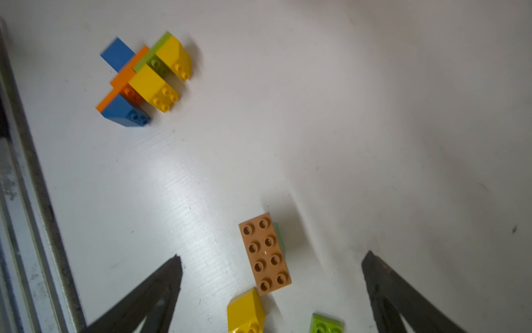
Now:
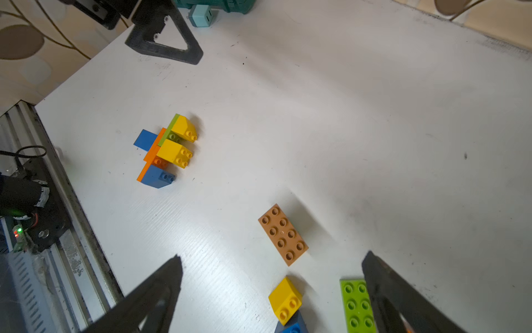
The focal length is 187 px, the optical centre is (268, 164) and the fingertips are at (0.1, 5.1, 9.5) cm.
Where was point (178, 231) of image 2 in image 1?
[141, 190]
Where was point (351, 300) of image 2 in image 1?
out of view
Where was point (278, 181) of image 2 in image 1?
[277, 176]
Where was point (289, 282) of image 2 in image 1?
[254, 298]
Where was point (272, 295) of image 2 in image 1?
[231, 307]
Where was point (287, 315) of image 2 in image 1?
out of view
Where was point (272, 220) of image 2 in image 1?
[256, 232]
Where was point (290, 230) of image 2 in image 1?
[275, 255]
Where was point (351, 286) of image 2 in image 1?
[323, 328]
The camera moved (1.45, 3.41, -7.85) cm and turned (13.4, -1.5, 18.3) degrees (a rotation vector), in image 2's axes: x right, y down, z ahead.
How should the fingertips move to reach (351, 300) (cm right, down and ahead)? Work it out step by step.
Match in image 1: out of view, so can't triangulate
Depth by eye ~ 22.7 cm
Right of the camera ~ 10.0 cm
Down from the camera ~ 15.5 cm
Offset = (right, down, depth) - fingertips = (10.0, 15.5, 22.7) - (0.1, 5.1, 9.5) = (9.9, 10.4, 13.2) cm
Would the fingertips close on that exact spot? no
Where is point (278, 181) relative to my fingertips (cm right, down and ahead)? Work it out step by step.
Match in image 1: (277, 176)
Lens distortion: small
With the camera's turn undone = (277, 176) rotated by (-13.4, 1.5, -18.3) degrees = (293, 216)
Shift in y = 216 - 181 = 35 px
Pixels from centre = 216 - 164 = 52 px
Depth = (focal length * move down - pixels from centre * move ahead) / shift = (187 * 3.41 - 52 * (-7.85)) / 35 = (637.67 - (-408.2)) / 35 = 1045.87 / 35 = 29.9 cm
Right of the camera = (x - centre x) * depth / focal length = (278 - 268) * 29.9 / 187 = 1.6 cm
Down from the camera = (y - centre y) * depth / focal length = (181 - 164) * 29.9 / 187 = 2.7 cm
Offset = (right, down, depth) - fingertips = (1.6, 2.7, 29.9) - (0.1, 5.1, 9.5) = (1.5, -2.4, 20.4) cm
Would the fingertips close on that exact spot? no
